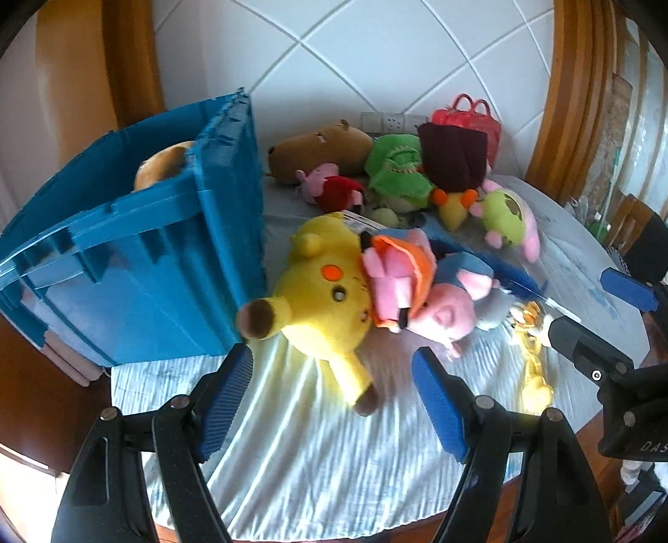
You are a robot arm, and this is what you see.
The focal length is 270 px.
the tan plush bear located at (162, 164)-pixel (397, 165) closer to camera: the tan plush bear located at (162, 164)
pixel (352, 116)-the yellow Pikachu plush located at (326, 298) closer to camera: the yellow Pikachu plush located at (326, 298)
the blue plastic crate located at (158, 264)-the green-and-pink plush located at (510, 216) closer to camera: the blue plastic crate
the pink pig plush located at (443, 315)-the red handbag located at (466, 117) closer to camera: the pink pig plush
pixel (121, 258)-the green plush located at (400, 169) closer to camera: pixel (121, 258)
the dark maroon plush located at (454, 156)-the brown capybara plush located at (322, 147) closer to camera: the dark maroon plush
